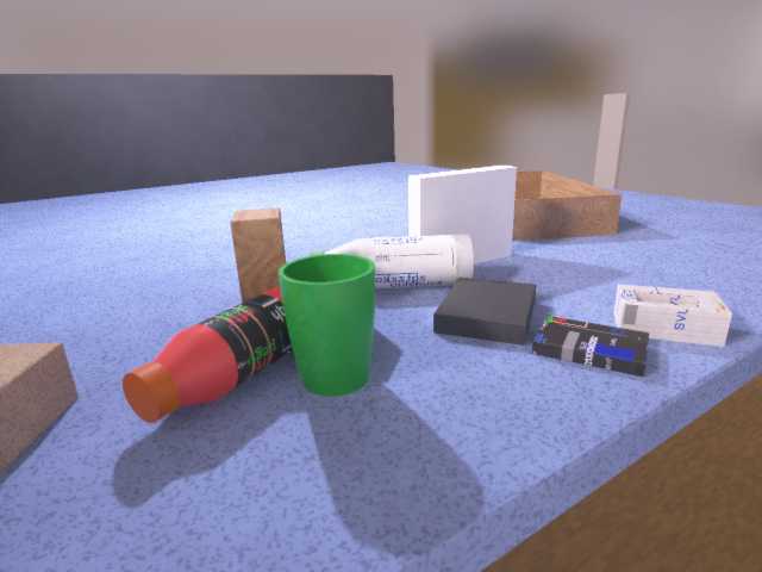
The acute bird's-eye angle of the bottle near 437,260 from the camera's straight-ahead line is 90°.
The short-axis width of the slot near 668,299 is 2.0 centimeters.
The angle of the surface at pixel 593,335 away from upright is 90°.
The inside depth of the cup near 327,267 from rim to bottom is 7.1 centimeters.
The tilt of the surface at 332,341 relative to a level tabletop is 85°.
